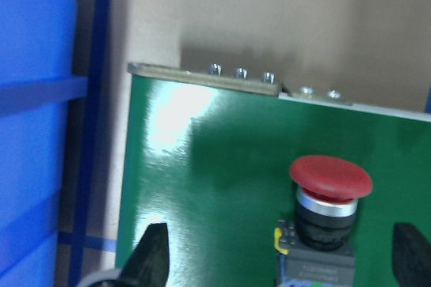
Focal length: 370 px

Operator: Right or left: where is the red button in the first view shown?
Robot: right
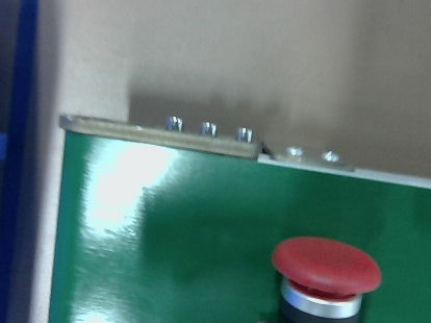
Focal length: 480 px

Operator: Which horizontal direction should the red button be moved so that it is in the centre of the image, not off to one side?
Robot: left
